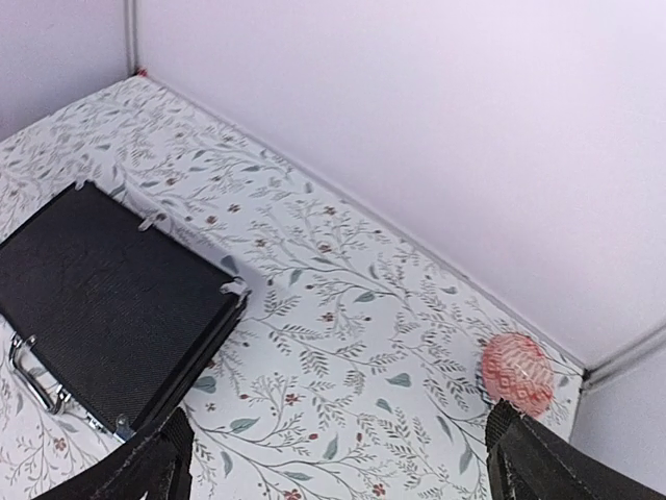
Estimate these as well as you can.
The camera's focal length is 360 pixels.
on the wrist cam picture how far up or down is the handle located at (54, 406) from where the fingers aim
[A] 182 millimeters down
[B] 182 millimeters up

A

Checking: how far is the handle located at (54, 406) from my camera right now?
[A] 271 millimeters
[B] 66 millimeters
[C] 133 millimeters
[D] 32 millimeters

A

I need to line up with the handle located at (54, 406). How far sideways?
[A] 302 millimeters left
[B] 302 millimeters right

A

